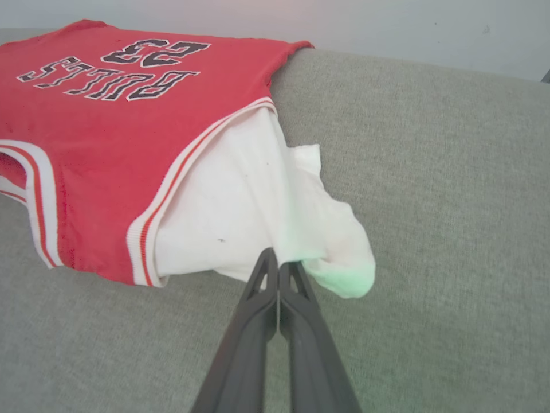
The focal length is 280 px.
Of pixel <90, 393> and pixel <432, 115>, the more distant from the viewpoint is pixel <432, 115>.
The depth of pixel <533, 291> is 6 inches.
Of pixel <236, 55> and pixel <98, 351>, the one sitting further away is pixel <236, 55>.
The estimated depth of pixel <343, 179> from the camera is 8 inches.
Going straight from pixel <98, 351> to pixel <432, 115> covers 11 inches.
From the lens, pixel <492, 281> is about 6 inches away.
